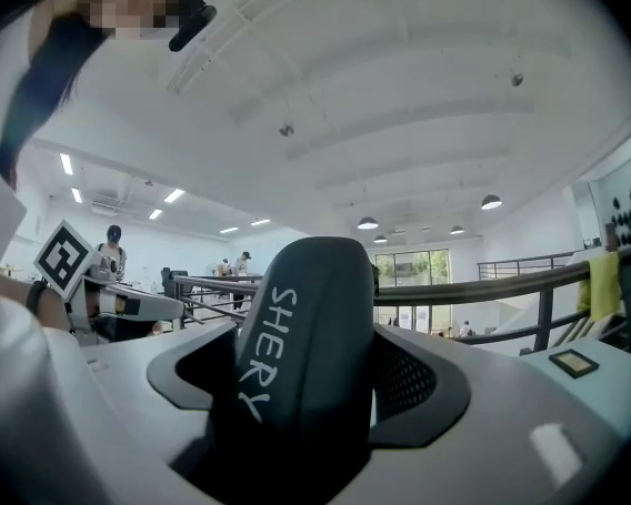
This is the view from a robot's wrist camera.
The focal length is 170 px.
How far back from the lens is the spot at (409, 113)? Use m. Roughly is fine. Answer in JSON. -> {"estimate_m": 2.18}
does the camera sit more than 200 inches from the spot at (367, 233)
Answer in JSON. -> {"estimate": true}
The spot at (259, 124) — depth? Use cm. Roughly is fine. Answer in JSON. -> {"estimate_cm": 228}
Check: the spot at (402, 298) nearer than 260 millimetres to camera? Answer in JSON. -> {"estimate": false}
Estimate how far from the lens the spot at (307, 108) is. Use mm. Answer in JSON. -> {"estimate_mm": 2098}
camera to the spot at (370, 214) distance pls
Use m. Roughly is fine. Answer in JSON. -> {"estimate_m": 5.94}
